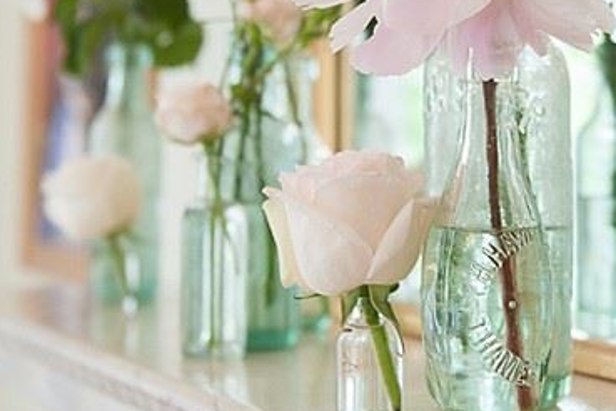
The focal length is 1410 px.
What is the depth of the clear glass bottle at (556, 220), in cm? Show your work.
Edge pixels: (528, 52), (544, 410)
Real size ~ 25.9 cm
Size in the image = sqrt((544 - 528)**2 + (410 - 52)**2) = 358 px
Depth = focal length * real size / size in the image = 1410 * 25.9 / 358 = 102.0 cm
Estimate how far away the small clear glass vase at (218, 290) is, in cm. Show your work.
Edge pixels: (214, 203), (214, 359)
Real size ~ 14.2 cm
Size in the image = 359 - 203 = 156 px
Depth = focal length * real size / size in the image = 1410 * 14.2 / 156 = 128.3 cm
